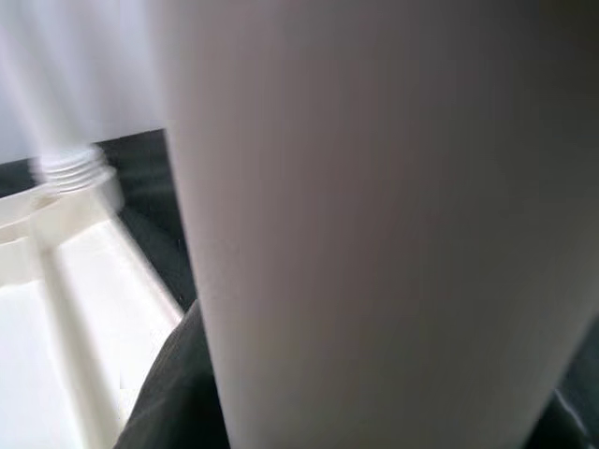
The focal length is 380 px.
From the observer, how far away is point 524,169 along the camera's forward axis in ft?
0.160

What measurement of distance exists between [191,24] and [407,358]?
0.195 ft

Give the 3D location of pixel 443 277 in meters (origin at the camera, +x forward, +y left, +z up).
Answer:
(0.054, -0.020, -0.008)

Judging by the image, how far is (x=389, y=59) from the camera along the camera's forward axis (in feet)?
0.152

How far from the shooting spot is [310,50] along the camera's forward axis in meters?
0.049

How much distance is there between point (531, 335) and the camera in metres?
0.060

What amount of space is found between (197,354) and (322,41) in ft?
0.178

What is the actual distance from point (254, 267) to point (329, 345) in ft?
0.057

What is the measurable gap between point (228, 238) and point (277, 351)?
2.1 centimetres

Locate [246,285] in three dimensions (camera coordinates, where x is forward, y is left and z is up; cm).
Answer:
(6.2, 0.9, -1.1)

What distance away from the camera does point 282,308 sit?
6.0cm

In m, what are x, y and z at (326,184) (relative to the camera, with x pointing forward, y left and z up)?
(0.052, -0.004, 0.005)

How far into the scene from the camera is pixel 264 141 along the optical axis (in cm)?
5.4

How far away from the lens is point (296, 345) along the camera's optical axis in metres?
0.062

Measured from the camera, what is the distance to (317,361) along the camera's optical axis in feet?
0.205

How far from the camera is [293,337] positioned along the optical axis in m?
0.061
